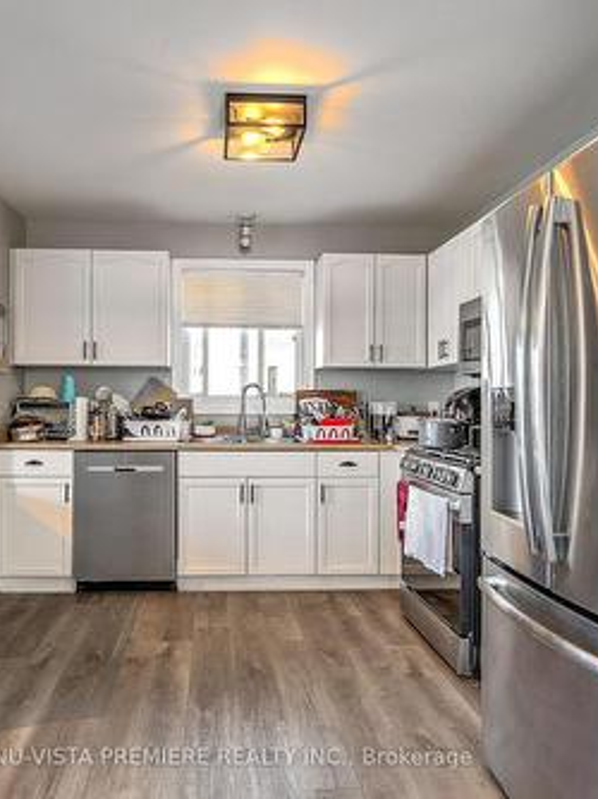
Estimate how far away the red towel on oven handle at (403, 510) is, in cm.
314.6
